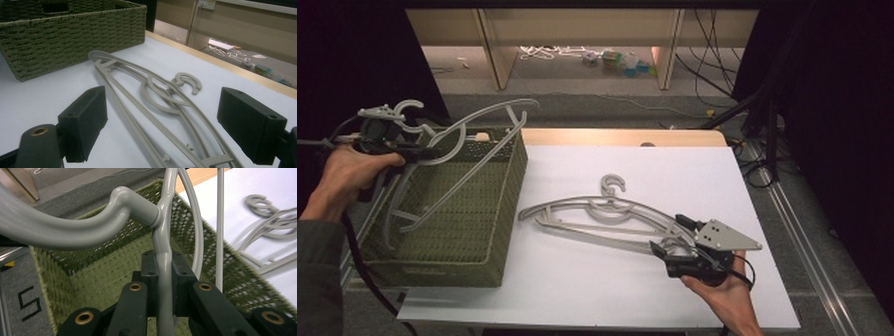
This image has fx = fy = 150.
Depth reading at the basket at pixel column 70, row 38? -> Around 35.8 centimetres.
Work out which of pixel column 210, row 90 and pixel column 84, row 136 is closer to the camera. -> I'd say pixel column 84, row 136.
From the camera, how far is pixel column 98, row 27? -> The depth is 39.5 centimetres.
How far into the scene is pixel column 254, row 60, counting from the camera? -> Roughly 204.2 centimetres from the viewpoint.
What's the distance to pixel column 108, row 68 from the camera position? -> That's 39.3 centimetres.
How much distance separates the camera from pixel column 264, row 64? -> Roughly 196.0 centimetres from the viewpoint.
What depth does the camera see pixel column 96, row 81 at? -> Depth: 34.8 centimetres.
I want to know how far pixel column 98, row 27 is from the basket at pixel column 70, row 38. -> Somewhere around 7.8 centimetres.
